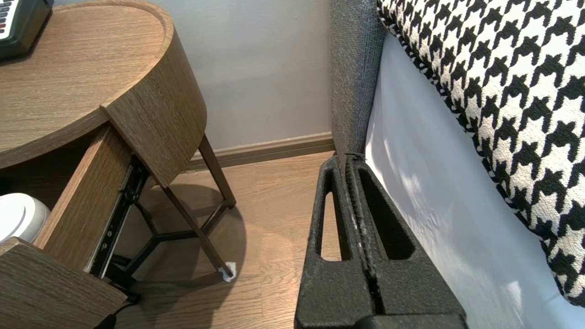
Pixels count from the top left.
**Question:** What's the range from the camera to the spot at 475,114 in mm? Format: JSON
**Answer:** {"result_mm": 236}

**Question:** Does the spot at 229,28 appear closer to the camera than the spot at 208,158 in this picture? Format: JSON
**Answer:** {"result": true}

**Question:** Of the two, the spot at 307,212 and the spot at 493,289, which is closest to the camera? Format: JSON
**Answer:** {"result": "spot at 493,289"}

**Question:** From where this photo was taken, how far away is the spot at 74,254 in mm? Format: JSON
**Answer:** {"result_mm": 294}

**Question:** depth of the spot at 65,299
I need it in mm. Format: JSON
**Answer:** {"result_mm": 277}

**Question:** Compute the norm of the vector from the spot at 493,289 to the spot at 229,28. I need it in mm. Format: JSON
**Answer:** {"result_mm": 686}

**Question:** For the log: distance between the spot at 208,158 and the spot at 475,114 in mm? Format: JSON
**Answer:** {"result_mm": 676}

